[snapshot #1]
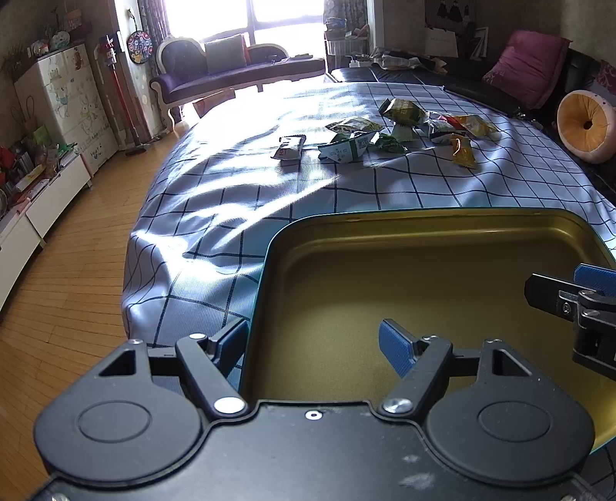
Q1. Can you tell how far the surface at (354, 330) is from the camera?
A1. Approximately 0.191 m.

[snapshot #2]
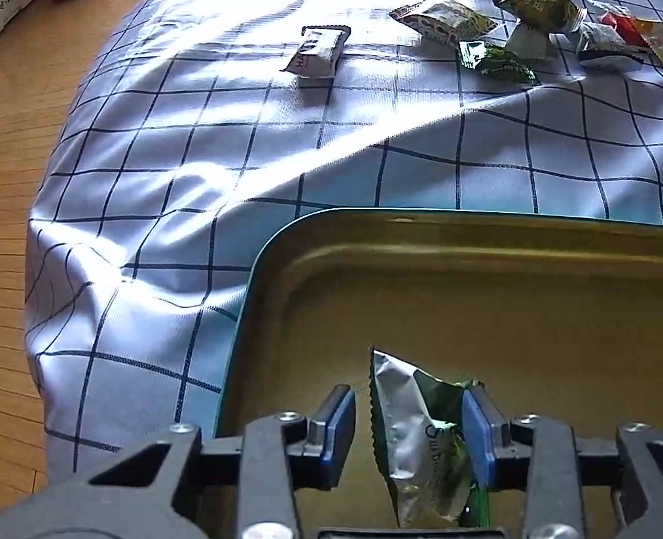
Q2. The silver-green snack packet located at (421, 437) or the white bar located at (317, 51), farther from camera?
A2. I think the white bar.

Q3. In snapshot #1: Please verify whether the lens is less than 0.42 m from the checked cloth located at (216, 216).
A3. Yes.

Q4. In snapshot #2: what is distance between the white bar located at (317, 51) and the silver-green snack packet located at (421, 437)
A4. roughly 0.263 m

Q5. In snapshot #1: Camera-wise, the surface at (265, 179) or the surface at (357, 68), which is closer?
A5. The surface at (265, 179) is closer.

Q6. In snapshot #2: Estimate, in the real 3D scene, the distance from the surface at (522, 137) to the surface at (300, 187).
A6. Approximately 0.132 m.

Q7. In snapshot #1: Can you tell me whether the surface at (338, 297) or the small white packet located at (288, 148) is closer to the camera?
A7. Looks like the surface at (338, 297).

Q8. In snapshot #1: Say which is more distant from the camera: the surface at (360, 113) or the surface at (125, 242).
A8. Farther: the surface at (125, 242)

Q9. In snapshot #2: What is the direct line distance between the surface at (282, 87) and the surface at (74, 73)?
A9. It's about 1.629 m.

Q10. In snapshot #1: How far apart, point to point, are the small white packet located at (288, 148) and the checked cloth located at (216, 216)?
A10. Around 0.123 m.

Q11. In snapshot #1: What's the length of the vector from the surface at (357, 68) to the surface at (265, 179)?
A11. Looks like 2.012 m.

